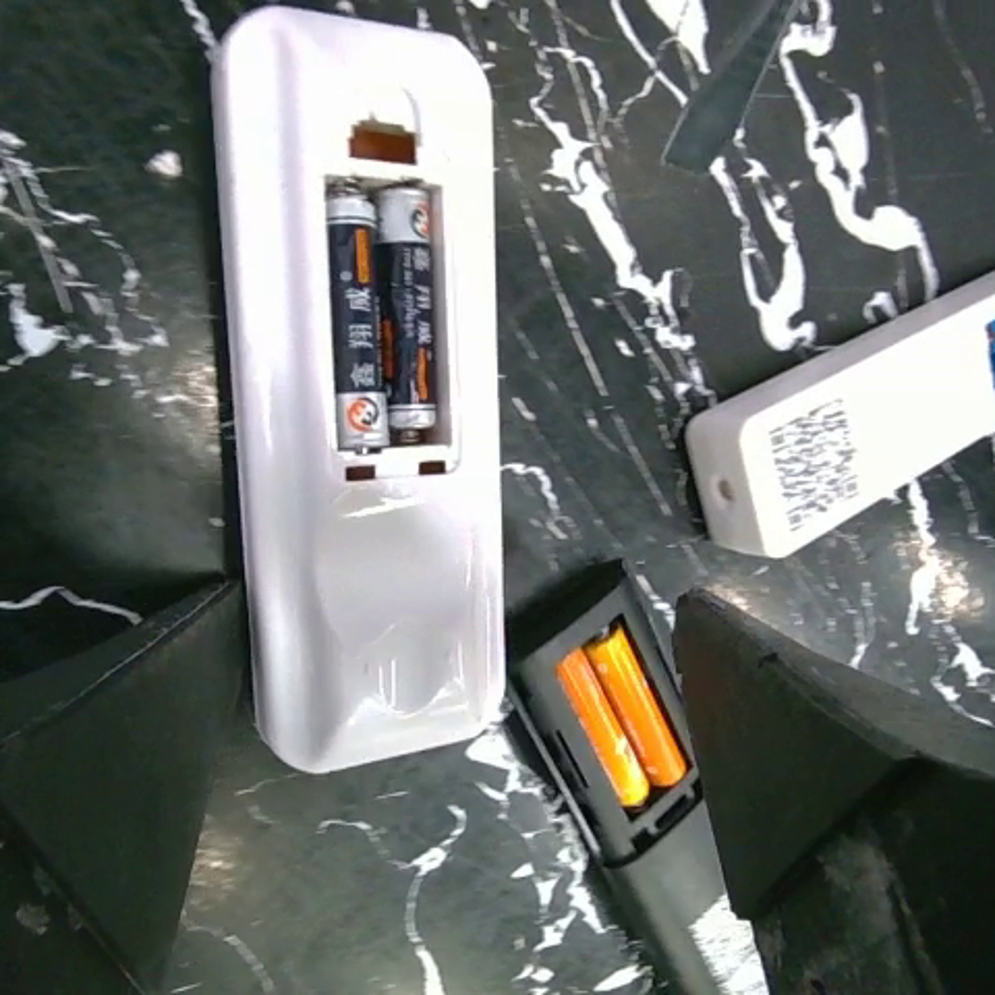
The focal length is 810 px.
Q1. If this picture were rotated 180 degrees, would the grey remote at pixel <620, 726> end up to the left or right of the white remote control at pixel <347, 560>?
A1. left

Q2. In image pixels, stepping by dx = x of the white remote control at pixel <347, 560> minus x of the grey remote at pixel <620, 726> moves you which way, left or right?
A2. left

